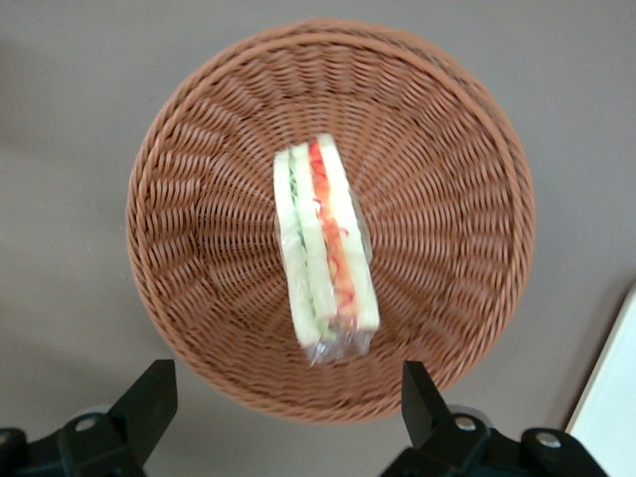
[INFO] the surface at [60, 364] vs the surface at [319, 122] farther: the surface at [60, 364]
[INFO] foreground pick, the surface at [377, 405] vs the surface at [598, 345]: the surface at [377, 405]
[INFO] the surface at [558, 59] camera distance: 12 inches
[INFO] the surface at [230, 334] depth value: 13 inches
